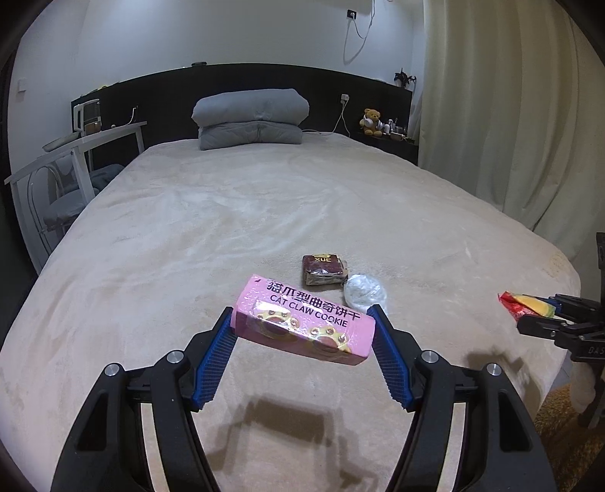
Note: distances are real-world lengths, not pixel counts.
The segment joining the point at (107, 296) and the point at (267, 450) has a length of 1 ft.
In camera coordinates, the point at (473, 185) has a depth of 4 ft.
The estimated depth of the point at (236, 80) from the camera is 5 ft.
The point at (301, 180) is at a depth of 2 ft.
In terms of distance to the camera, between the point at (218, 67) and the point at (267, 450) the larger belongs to the point at (218, 67).
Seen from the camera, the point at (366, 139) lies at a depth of 6 ft.
